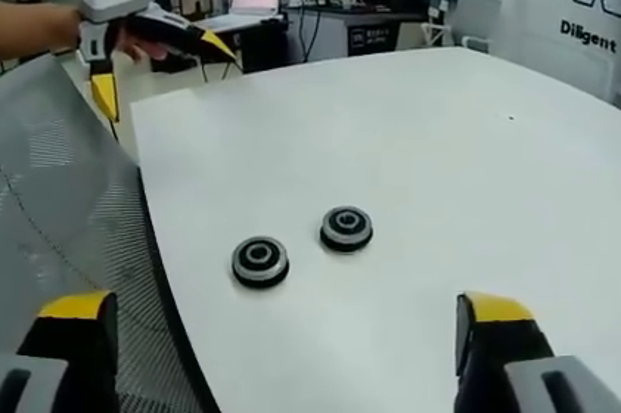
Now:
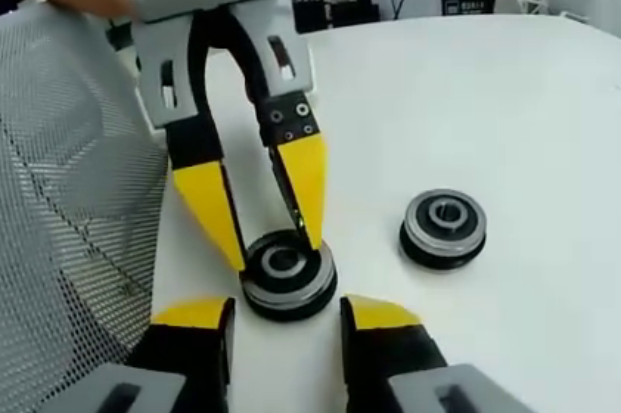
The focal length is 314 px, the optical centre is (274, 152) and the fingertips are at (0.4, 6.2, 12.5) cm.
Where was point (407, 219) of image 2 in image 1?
[324, 224]
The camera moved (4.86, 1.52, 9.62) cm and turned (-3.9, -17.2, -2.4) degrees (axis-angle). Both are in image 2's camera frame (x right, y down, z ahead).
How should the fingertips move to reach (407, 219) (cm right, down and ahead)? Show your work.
Same point in image 1: (324, 224)
Lens distortion: too large to triangulate
Depth by eye ≈ 14.0 cm
Right of the camera ≈ 6.4 cm
Down from the camera ≈ 3.2 cm
From the fingertips = (right, down, depth) − fingertips = (6.4, 3.2, 14.0) − (0.4, 6.2, 12.5) = (6.0, -3.0, 1.5) cm
Would closing now pinch that exact spot? no
